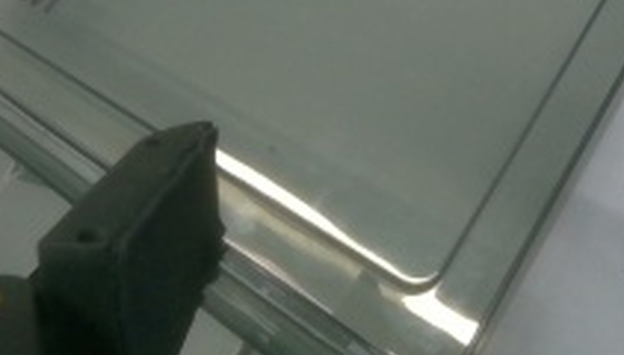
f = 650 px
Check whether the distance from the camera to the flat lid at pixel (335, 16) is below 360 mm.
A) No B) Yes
B

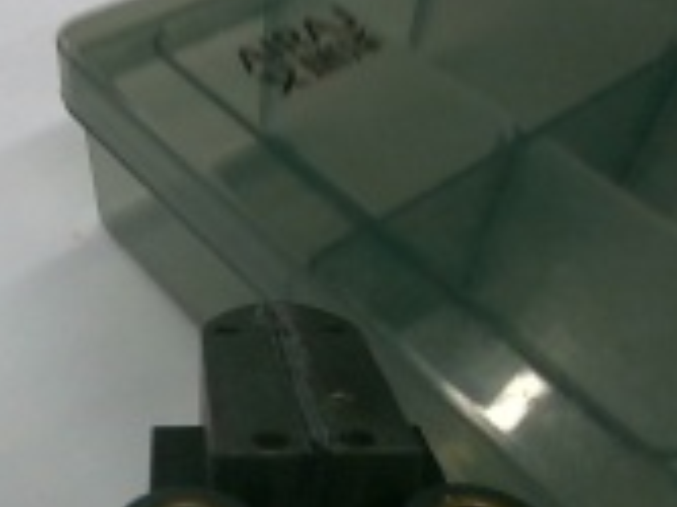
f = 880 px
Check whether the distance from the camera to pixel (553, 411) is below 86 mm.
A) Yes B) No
B

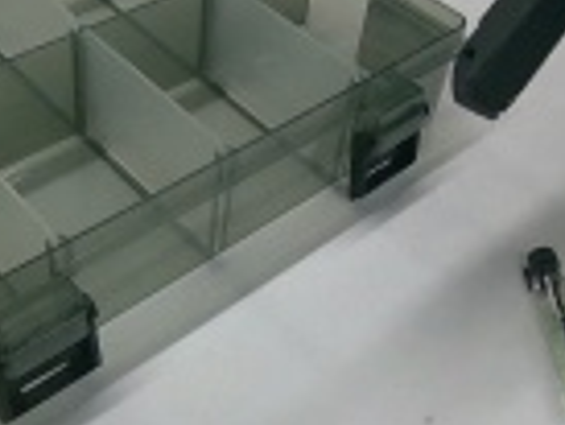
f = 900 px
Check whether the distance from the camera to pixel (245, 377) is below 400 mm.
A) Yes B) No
A

